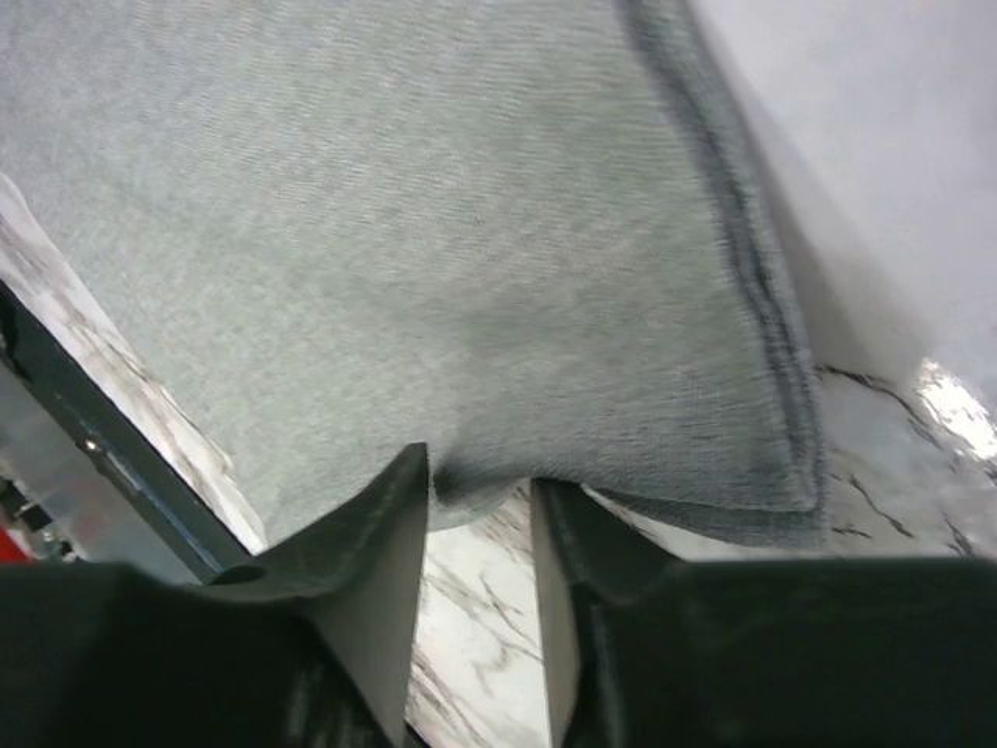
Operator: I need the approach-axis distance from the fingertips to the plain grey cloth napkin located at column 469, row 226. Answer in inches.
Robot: About 1.2 in
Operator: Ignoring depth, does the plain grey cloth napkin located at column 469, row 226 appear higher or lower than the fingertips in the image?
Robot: Higher
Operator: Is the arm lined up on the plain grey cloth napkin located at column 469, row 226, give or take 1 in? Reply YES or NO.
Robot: NO
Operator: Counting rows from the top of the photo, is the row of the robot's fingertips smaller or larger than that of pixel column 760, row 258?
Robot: Larger
